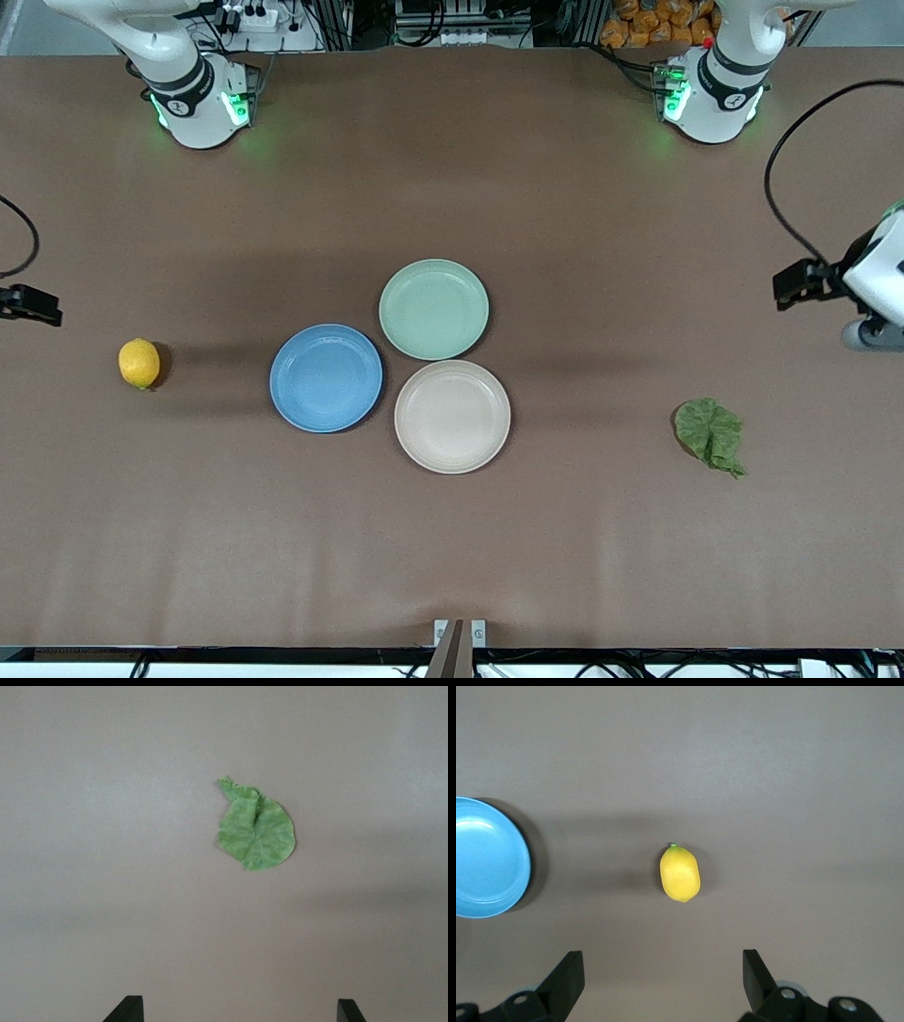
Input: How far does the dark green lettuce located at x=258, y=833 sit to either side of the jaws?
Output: Right: 0.006 m.
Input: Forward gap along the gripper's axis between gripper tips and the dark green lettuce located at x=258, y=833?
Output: 0.343 m.
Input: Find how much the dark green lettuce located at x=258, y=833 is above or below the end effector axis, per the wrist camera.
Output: Up: 0.119 m.
